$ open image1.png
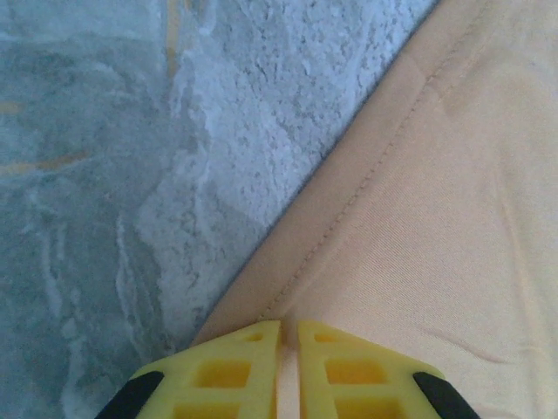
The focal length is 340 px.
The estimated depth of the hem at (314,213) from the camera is 8.9cm.
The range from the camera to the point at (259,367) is 6.5cm.
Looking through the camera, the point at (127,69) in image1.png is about 6.3cm away.
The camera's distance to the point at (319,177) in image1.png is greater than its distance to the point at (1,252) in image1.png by 2.4cm.
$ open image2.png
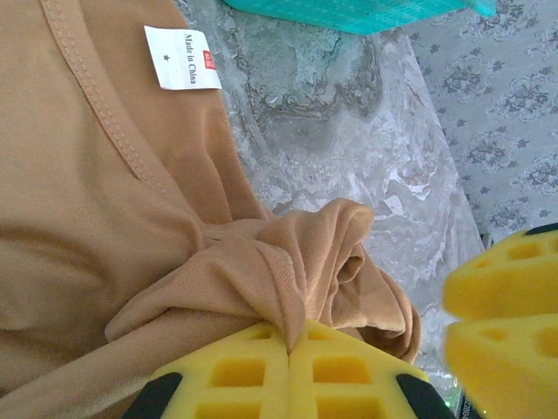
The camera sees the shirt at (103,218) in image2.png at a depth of 11.5cm.
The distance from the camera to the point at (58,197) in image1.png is 6.4cm.
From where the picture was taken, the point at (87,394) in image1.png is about 7.7cm away.
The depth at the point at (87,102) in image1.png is 6.2cm.
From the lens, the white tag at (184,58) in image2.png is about 15.0cm away.
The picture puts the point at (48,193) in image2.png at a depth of 10.6cm.
